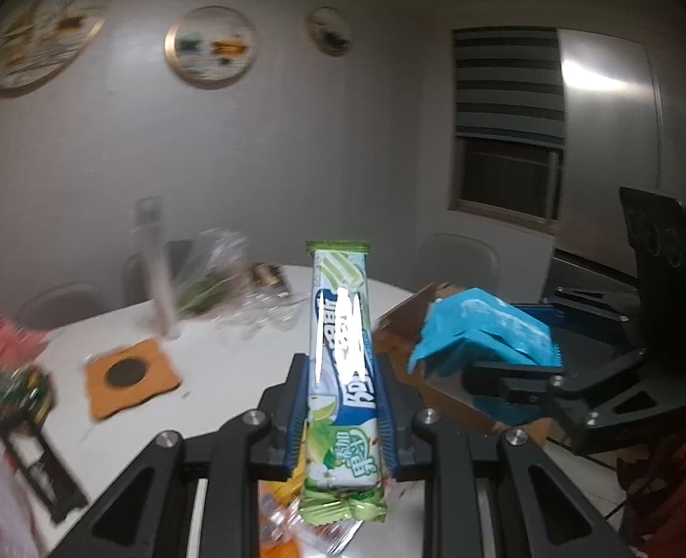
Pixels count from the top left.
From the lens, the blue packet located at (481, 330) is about 139 millimetres away.
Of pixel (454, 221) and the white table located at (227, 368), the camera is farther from pixel (454, 221).
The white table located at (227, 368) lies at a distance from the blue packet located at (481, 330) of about 456 millimetres.
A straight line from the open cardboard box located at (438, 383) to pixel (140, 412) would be 447 millimetres long.
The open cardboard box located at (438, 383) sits 142 millimetres from the camera.
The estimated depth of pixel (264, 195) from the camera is 1294 millimetres.
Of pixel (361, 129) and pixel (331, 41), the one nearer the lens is pixel (331, 41).
